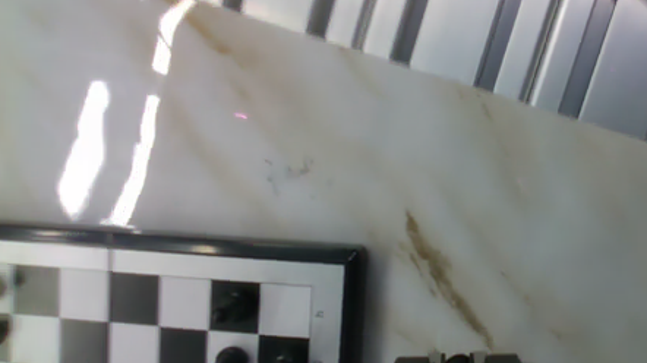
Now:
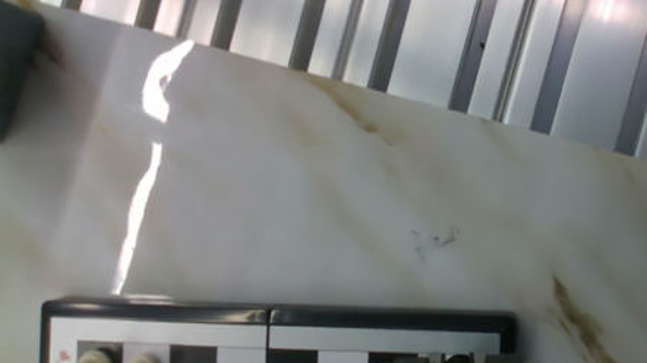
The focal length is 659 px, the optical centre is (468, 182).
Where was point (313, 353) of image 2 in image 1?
[155, 278]
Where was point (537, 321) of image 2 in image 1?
[388, 255]
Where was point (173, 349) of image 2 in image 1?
[15, 269]
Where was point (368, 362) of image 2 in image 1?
[211, 289]
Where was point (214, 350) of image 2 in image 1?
[56, 271]
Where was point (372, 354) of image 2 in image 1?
[215, 282]
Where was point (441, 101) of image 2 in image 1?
[298, 23]
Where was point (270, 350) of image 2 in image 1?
[112, 273]
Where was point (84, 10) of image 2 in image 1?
out of view
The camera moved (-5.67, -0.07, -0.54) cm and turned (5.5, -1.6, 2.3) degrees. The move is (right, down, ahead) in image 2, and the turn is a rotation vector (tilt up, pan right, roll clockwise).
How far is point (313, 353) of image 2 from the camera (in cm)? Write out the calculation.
Same point in image 1: (155, 278)
Lens distortion: small
With the camera's turn undone = (155, 278) rotated by (-5.5, 1.6, -2.3) degrees = (177, 354)
Shift in x = 177 - 313 = -136 px
Pixels from centre = 177 - 468 = -291 px
Depth = (focal length * move right - pixels from centre * move ahead) / shift = (659 * (-5.67) - (-291) * (-0.54)) / (-136) = (-3736.53 - 157.14) / (-136) = -3893.67 / (-136) = 28.6 cm
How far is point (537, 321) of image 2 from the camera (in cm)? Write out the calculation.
Same point in image 1: (388, 255)
Lens distortion: small
With the camera's turn undone = (388, 255) rotated by (-5.5, 1.6, -2.3) degrees = (410, 322)
Shift in x = 410 - 537 = -127 px
Pixels from centre = 410 - 468 = -58 px
Depth = (focal length * move right - pixels from centre * move ahead) / shift = (659 * (-5.67) - (-58) * (-0.54)) / (-127) = (-3736.53 - 31.32) / (-127) = -3767.85 / (-127) = 29.7 cm
